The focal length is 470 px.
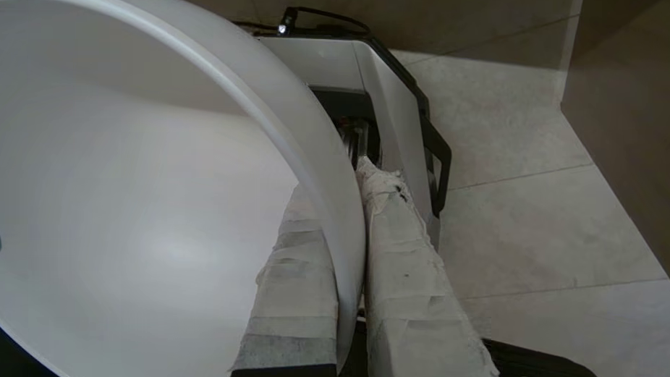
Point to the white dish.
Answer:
[81,214]

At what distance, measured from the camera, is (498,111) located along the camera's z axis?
1.129 m

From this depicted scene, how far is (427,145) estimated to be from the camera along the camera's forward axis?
971 millimetres

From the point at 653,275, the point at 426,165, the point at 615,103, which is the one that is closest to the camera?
the point at 615,103

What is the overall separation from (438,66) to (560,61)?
0.256 m

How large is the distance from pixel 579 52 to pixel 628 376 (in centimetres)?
94.5

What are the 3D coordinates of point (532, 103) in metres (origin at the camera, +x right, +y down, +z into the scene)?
(0.448, -0.192, 1.104)

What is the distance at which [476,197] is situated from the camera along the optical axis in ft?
4.015

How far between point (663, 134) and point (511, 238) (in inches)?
29.69

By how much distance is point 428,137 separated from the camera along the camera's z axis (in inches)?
38.01

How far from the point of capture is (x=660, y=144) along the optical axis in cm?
53.0

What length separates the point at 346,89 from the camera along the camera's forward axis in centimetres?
96.9

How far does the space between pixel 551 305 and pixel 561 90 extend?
590mm

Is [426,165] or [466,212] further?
[466,212]

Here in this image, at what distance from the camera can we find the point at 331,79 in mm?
962

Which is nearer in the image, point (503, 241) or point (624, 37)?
point (624, 37)

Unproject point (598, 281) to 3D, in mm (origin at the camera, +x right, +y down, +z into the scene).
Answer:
(679, 241, 1237)

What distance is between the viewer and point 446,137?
118.0cm
